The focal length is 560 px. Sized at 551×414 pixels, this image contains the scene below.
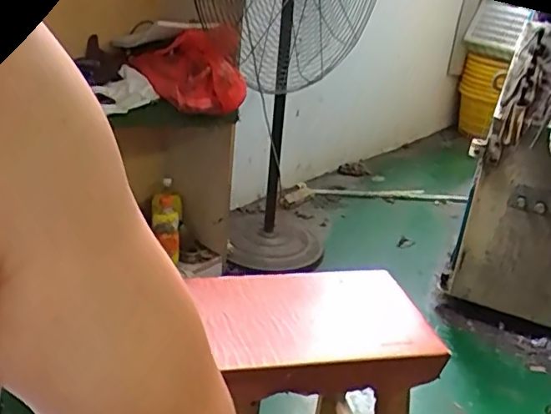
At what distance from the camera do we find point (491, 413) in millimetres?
1383

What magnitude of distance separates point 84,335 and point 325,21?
1.731 metres

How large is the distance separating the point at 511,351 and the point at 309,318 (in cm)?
113.5

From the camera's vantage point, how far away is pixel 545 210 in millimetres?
1628

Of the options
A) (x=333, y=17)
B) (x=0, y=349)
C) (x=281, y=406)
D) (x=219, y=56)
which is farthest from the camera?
(x=333, y=17)

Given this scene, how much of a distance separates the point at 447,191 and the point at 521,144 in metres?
1.072

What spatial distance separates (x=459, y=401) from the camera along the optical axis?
1.404 m

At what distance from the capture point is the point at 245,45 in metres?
1.644

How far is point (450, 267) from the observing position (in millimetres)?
1938

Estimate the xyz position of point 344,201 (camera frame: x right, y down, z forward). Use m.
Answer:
(0.334, -0.026, 2.733)

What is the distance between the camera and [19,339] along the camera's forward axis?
23.4cm

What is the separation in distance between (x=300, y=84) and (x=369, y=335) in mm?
1299

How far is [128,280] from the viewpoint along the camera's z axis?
0.268 m

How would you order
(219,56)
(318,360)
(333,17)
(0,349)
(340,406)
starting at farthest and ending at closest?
1. (333,17)
2. (219,56)
3. (340,406)
4. (318,360)
5. (0,349)

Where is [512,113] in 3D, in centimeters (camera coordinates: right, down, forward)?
(64.9, -25.7, 154.5)

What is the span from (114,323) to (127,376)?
27mm

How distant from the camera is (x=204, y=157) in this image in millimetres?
1693

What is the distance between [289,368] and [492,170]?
119.2 centimetres

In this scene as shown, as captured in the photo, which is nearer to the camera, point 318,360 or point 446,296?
point 318,360

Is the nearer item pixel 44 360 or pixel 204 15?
pixel 44 360

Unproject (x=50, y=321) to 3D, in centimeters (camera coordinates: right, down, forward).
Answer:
(-9.4, 4.8, 23.6)

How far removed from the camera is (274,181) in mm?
2057
